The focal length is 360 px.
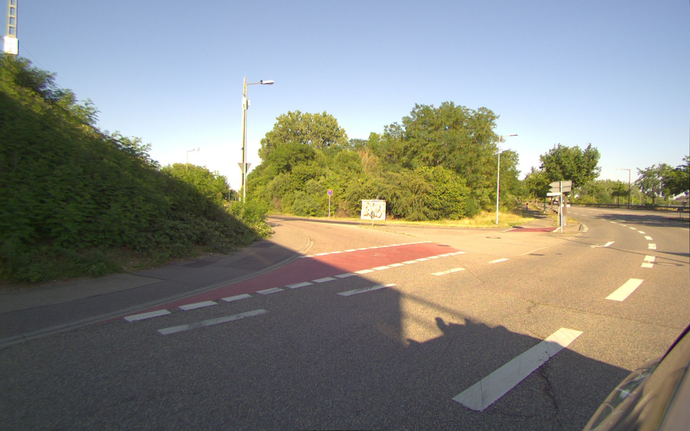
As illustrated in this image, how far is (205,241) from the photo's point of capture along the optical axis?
1104cm

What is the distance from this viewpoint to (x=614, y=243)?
16.0 meters

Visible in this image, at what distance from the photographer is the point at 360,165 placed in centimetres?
4628

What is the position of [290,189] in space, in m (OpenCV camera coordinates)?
(-6.44, -2.77, 45.74)

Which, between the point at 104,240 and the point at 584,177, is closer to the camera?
the point at 104,240

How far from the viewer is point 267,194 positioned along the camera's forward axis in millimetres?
47126

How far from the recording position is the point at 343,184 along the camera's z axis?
42.5m

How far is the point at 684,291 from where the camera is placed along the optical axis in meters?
6.94

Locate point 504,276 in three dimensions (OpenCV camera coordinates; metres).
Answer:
(3.78, 1.43, 8.23)

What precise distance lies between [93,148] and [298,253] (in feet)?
21.9

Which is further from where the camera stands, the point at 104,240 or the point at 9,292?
the point at 104,240

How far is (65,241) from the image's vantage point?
7.30 meters

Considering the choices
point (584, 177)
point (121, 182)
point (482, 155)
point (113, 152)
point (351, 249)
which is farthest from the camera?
point (482, 155)

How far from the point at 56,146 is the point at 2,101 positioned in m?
2.89

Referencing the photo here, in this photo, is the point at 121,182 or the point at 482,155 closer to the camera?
the point at 121,182

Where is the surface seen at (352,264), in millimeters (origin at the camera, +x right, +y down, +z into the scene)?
(312, 1357, 9463)

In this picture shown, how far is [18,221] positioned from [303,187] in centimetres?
3942

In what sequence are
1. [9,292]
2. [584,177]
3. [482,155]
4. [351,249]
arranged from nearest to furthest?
[9,292], [351,249], [584,177], [482,155]

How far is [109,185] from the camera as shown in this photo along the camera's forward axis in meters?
8.97

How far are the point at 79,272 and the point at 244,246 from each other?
18.3 feet

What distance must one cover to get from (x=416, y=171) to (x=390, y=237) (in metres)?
21.4

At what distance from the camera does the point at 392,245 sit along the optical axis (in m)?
13.9

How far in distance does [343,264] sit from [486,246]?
290 inches
